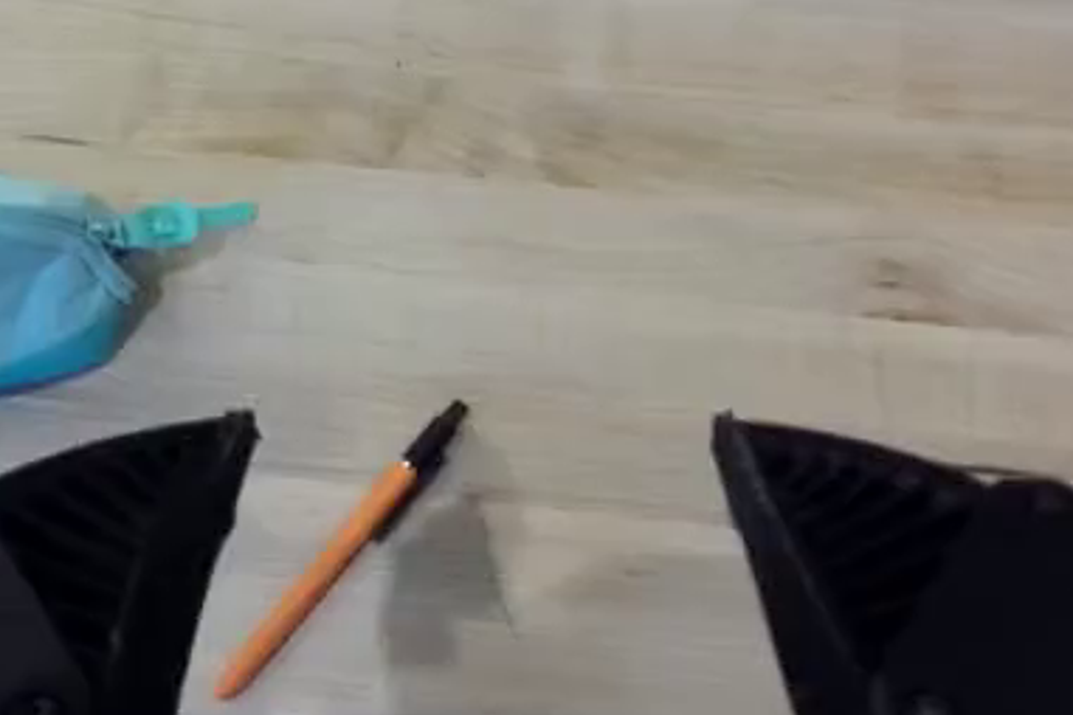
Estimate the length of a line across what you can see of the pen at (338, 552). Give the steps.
Physical span ≈ 14.8 cm
Endpoints: (215, 694), (466, 405)
Apparent span = √((466 − 215)² + (694 − 405)²) = 383 px
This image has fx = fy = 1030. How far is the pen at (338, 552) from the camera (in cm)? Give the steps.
Depth = focal length × physical span / apparent span = 1030 × 14.8 / 383 = 39.8 cm
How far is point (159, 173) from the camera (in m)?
0.45
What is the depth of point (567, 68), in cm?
45.4
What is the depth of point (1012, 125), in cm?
43.8
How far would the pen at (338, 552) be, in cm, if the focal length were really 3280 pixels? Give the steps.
Depth = focal length × physical span / apparent span = 3280 × 14.8 / 383 = 126.7 cm
